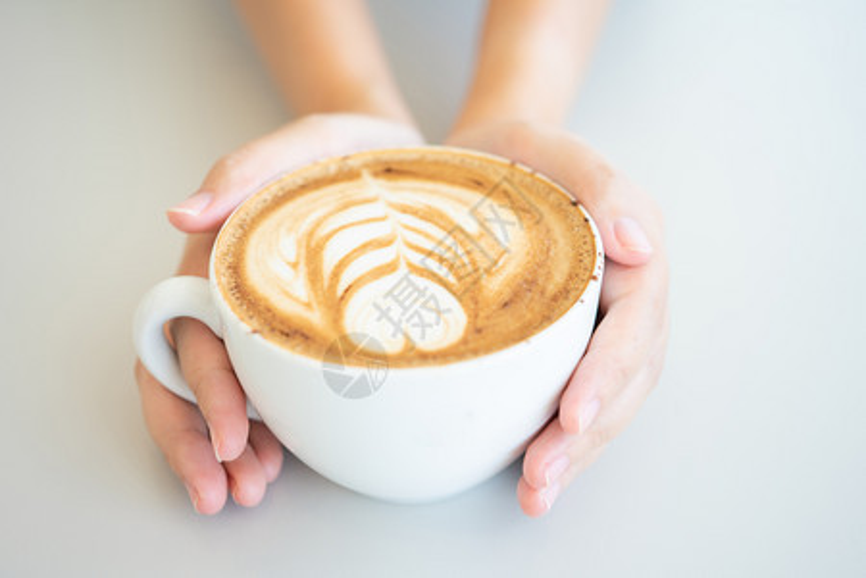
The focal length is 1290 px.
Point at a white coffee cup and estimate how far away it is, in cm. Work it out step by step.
Location: (399, 413)
Edge pixels: (141, 359), (553, 413)
Size in pixels = sqrt((553 - 141)^2 + (413 - 359)^2) = 416 px
Real size: about 12.2 cm
Depth = focal length * real size / size in pixels = 1290 * 12.2 / 416 = 37.8 cm
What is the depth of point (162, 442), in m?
0.437
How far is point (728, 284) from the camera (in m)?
0.509
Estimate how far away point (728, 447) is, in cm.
43.6
